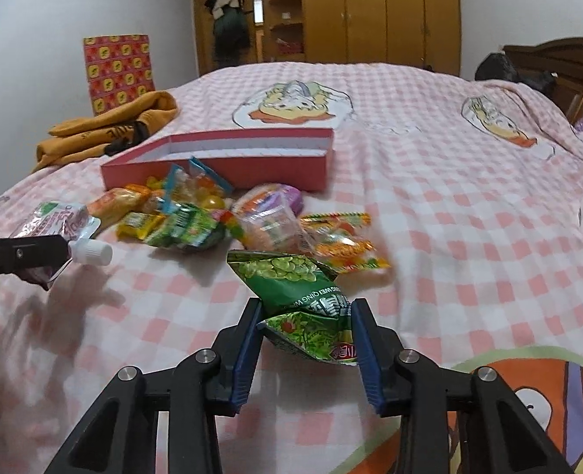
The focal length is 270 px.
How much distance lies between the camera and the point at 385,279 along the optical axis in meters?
0.154

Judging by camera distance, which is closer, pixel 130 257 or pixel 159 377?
pixel 159 377

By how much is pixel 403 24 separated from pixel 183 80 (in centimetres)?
255.3

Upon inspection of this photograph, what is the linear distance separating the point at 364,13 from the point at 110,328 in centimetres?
294.8

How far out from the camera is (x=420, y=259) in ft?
0.492

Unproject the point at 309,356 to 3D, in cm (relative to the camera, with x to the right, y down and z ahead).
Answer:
(0.7, 4.9, 10.1)

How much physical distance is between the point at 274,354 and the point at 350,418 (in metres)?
0.052

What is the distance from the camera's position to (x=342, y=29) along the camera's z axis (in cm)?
203.1

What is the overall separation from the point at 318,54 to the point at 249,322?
112.31 inches

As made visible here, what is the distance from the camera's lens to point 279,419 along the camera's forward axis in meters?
0.106

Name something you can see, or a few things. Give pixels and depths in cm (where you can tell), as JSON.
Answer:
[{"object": "wooden headboard", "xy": [571, 61]}, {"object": "pouch", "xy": [54, 223]}, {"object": "red box", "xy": [222, 158], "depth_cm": 23.5}, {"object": "crumpled green snack bag", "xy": [300, 297], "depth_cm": 10.8}]

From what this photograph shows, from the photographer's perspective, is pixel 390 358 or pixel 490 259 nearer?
pixel 390 358

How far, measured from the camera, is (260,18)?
2.427 meters

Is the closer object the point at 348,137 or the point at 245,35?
the point at 348,137

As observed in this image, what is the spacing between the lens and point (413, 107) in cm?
55.8

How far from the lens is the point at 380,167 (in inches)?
10.36

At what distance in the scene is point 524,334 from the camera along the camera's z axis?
110 millimetres

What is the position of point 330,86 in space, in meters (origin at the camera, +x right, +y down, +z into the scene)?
(0.100, -0.411, 0.647)
